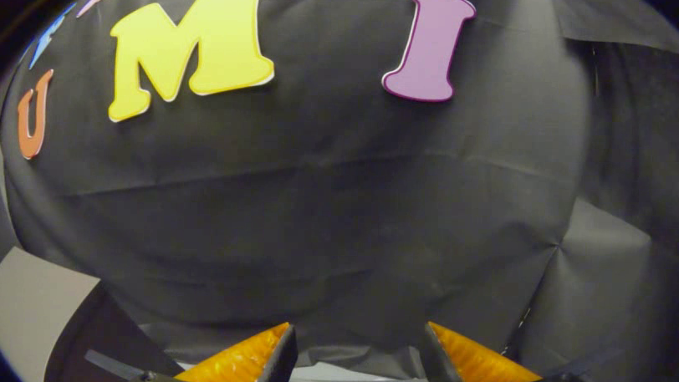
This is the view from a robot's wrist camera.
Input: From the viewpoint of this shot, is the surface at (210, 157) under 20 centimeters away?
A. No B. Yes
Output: A.
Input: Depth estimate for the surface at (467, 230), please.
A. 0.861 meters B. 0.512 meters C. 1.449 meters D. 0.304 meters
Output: B.
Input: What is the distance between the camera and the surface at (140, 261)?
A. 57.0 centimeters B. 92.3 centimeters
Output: A.
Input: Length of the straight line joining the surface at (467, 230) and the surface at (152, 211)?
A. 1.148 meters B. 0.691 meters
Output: B.
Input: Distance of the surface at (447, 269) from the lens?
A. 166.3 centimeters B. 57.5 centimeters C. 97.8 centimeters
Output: B.
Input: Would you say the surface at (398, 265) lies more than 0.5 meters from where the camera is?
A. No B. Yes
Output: B.
